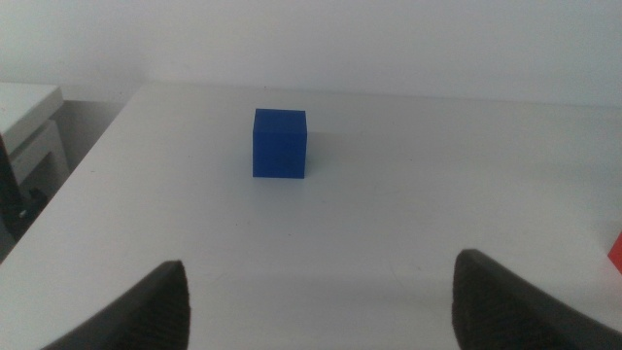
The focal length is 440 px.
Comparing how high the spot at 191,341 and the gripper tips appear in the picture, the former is lower.
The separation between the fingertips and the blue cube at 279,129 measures 305 millimeters.
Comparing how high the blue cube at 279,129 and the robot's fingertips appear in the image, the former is higher.
